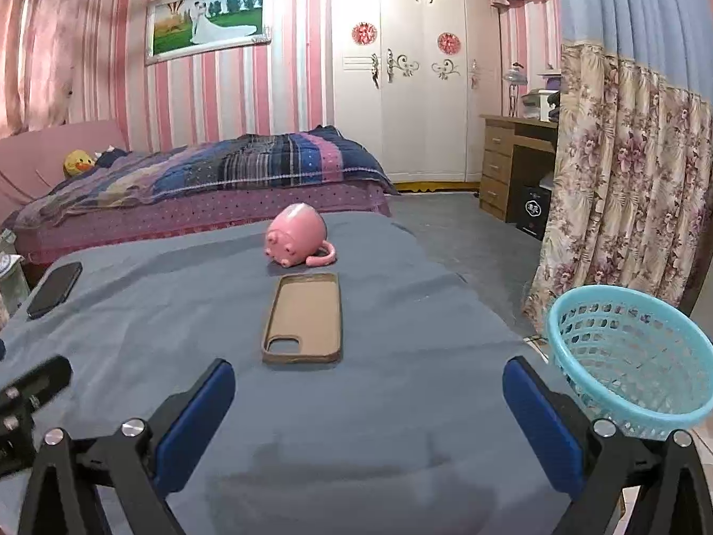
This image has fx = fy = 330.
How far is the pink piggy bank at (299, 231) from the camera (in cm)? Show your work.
Physical size ≈ 8.6 cm
Edge pixels: (299, 203), (300, 263)
Apparent size = √((300 − 299)² + (263 − 203)²) = 60 px
Distance from the camera = focal length × physical size / apparent size = 330 × 8.6 / 60 = 47.3 cm
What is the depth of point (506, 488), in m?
0.165
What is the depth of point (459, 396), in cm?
24.4
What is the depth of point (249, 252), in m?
0.489
